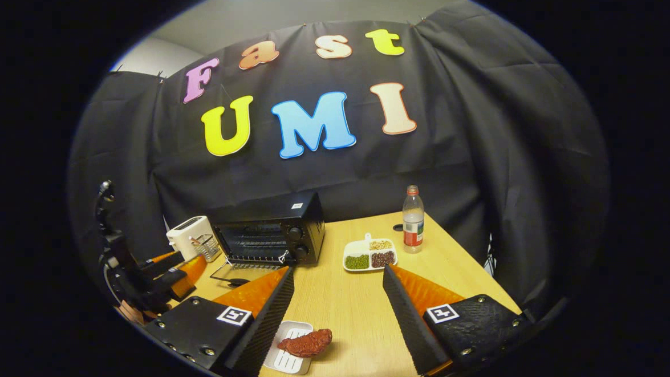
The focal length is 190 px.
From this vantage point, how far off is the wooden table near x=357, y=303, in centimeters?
32.0 cm
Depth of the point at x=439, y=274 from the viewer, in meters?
0.340 m
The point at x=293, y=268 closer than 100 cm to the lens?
yes
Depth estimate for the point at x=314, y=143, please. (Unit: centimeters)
75.1 cm
